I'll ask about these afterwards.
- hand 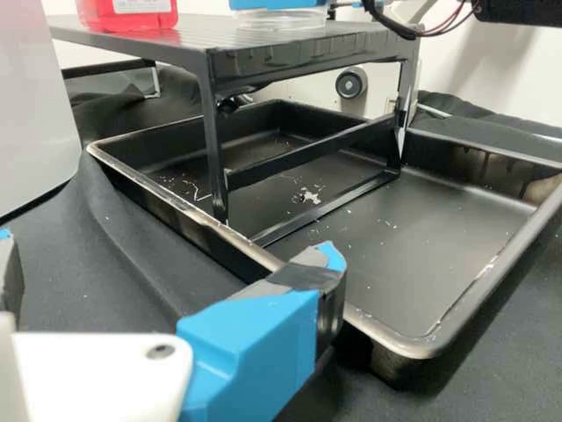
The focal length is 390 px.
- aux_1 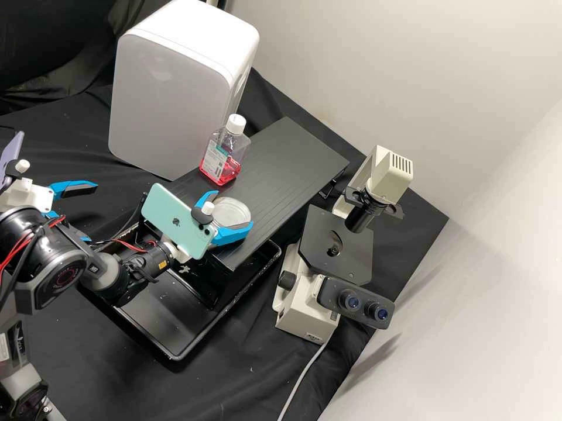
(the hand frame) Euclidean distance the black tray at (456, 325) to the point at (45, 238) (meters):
0.30
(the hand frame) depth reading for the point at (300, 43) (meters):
0.26
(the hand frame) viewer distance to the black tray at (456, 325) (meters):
0.18
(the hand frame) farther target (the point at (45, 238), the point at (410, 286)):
point at (45, 238)
